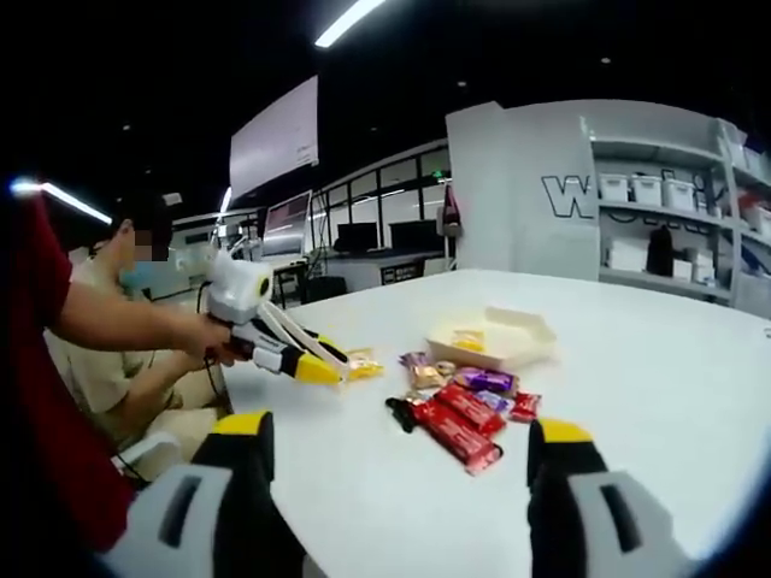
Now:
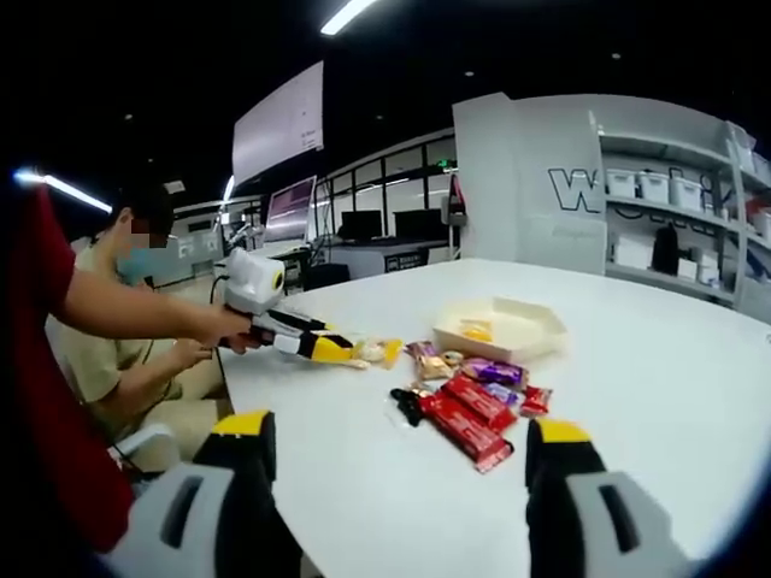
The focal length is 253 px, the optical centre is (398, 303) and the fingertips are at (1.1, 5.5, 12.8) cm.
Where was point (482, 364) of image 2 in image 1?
[473, 372]
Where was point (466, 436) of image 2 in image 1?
[457, 441]
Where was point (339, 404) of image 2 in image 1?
[336, 414]
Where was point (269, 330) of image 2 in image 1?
[249, 342]
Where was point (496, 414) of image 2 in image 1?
[486, 420]
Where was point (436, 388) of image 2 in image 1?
[429, 396]
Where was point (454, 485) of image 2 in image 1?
[447, 487]
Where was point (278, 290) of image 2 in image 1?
[265, 298]
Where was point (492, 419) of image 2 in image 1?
[482, 425]
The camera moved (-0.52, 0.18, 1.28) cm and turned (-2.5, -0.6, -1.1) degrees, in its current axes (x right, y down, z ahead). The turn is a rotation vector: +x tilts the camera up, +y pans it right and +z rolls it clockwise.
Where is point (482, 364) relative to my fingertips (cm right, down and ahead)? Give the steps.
Match in image 1: (473, 372)
Lens distortion: small
Without the rotation = (473, 372) rotated by (2.5, 0.6, 1.1) degrees = (474, 362)
Disparity in x = 474 − 482 = -8 px, too small to triangulate
Depth by eye ≈ 27.4 cm
Right of the camera ≈ 9.6 cm
Down from the camera ≈ 7.0 cm
From the fingertips = (right, down, depth) − fingertips = (9.6, 7.0, 27.4) − (1.1, 5.5, 12.8) = (8.5, 1.5, 14.6) cm
Would the fingertips close on that exact spot? no
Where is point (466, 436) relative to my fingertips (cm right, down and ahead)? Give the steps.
Match in image 1: (457, 441)
Lens distortion: too large to triangulate
Depth by eye ≈ 17.7 cm
Right of the camera ≈ 5.4 cm
Down from the camera ≈ 10.6 cm
From the fingertips = (right, down, depth) − fingertips = (5.4, 10.6, 17.7) − (1.1, 5.5, 12.8) = (4.3, 5.1, 4.9) cm
Would the fingertips close on that exact spot? no
